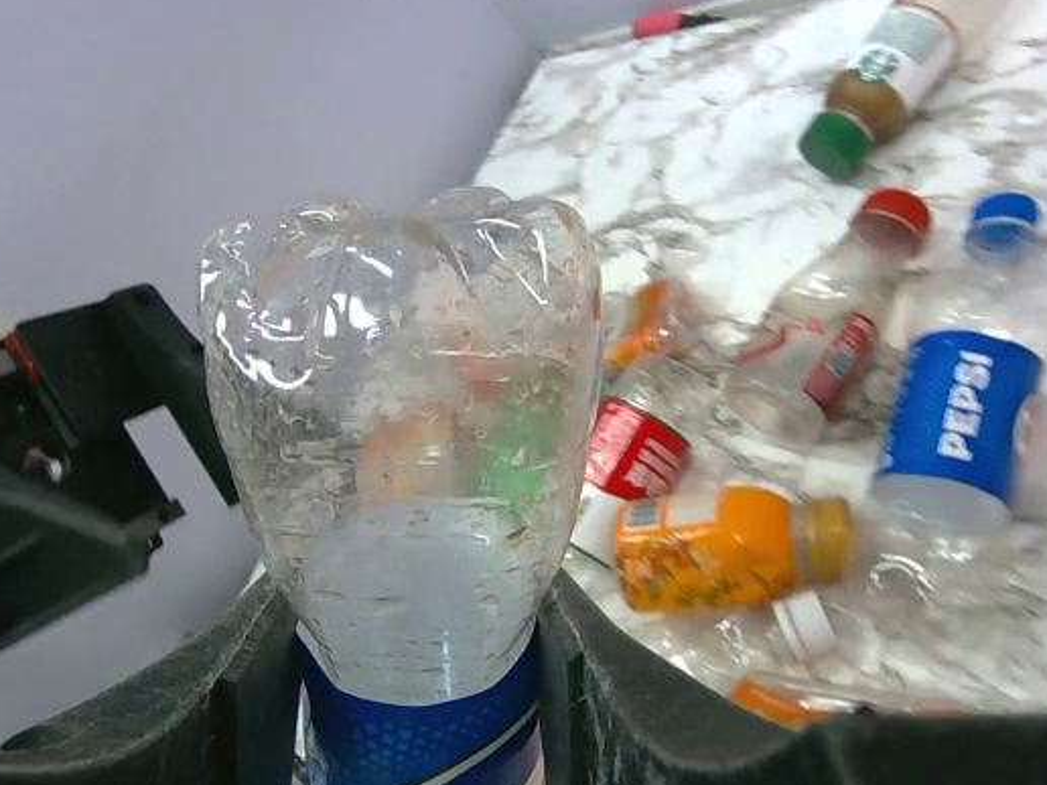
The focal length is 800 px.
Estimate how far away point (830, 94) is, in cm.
49.0
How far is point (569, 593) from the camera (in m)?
0.12
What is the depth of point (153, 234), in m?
0.70
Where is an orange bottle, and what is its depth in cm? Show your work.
Pixel: (741, 544)
Opposite edges: (615, 553), (852, 538)
Span in the image = √((852 − 615)² + (553 − 538)²) = 237 px
True span ≈ 11.5 cm
Distance from the camera = focal length × true span / span in the image = 800 × 11.5 / 237 = 38.8 cm
